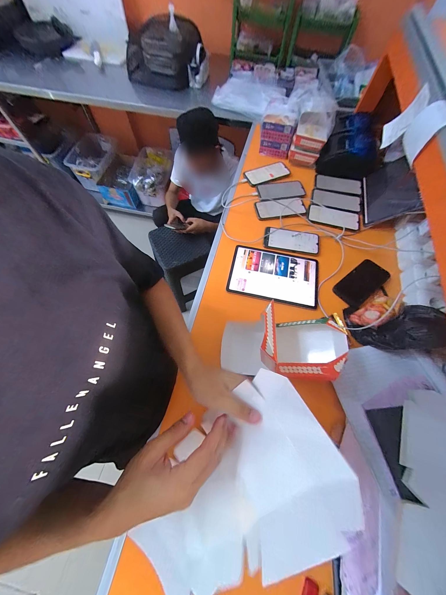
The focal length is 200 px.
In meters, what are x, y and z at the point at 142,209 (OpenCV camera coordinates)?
(-0.648, -0.716, 1.587)

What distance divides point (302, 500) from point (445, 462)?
0.316m

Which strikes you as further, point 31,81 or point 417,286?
point 31,81

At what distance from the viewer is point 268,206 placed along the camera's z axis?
67.5 cm

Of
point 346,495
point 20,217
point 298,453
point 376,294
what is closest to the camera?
point 20,217

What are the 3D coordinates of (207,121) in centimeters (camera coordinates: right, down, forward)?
(-6.6, -75.2, 83.7)

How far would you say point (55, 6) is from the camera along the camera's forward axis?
951 millimetres

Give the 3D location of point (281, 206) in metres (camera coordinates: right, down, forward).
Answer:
(0.197, -0.309, 0.667)

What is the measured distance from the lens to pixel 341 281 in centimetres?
56.4

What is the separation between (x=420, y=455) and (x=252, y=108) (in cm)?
122.2

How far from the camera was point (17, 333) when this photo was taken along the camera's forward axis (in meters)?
0.138

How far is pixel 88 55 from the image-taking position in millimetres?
989

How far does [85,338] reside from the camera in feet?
0.607

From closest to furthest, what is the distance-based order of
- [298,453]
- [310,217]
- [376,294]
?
[298,453], [376,294], [310,217]

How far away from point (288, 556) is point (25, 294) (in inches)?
13.28

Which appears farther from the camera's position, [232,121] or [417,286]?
[232,121]

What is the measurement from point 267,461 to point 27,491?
24.3 centimetres

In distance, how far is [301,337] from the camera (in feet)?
1.267

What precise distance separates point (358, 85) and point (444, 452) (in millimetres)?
1358

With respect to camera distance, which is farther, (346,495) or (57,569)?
(57,569)

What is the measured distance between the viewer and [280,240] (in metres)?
0.612

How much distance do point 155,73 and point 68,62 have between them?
1.624 ft

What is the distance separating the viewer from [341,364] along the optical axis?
0.330 meters
